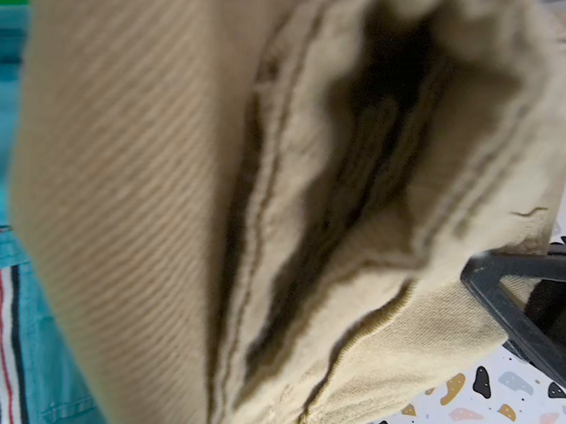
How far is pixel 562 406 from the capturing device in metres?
0.673

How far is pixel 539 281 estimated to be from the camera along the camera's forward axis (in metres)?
0.248

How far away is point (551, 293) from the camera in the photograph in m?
0.249

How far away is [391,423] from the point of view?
784 millimetres

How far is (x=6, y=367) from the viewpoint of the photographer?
13.1 centimetres

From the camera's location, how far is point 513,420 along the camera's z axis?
69.9 cm

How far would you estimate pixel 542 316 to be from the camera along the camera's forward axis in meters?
0.251

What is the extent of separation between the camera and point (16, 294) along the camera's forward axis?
13.0 centimetres

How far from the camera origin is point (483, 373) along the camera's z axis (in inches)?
28.21
